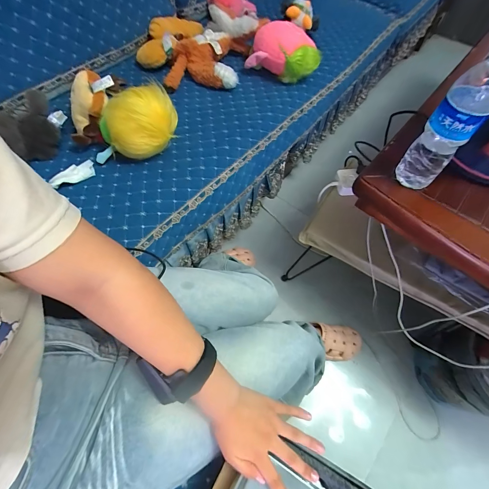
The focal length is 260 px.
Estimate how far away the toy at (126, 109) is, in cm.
60.7
